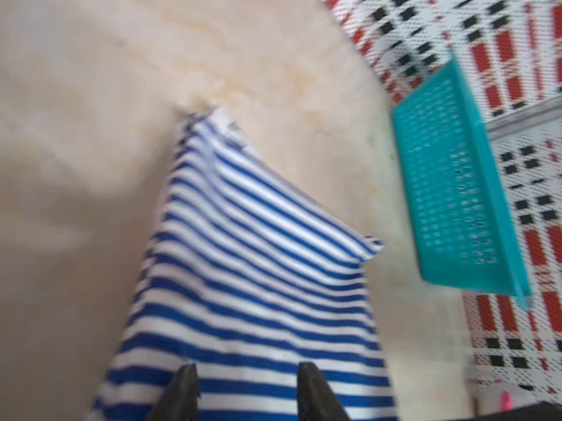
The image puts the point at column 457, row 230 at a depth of 41.6 centimeters.
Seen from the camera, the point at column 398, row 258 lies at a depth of 39.7 centimeters.
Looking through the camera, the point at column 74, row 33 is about 12.9 centimeters away.
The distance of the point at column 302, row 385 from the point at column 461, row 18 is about 61.5 centimeters.
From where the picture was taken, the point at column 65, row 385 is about 9.6 centimeters away.
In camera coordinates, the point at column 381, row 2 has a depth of 47.8 centimeters.
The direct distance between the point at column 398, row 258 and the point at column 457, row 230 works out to 9.0 centimeters.
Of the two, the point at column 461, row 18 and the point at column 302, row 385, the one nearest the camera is the point at column 302, row 385.
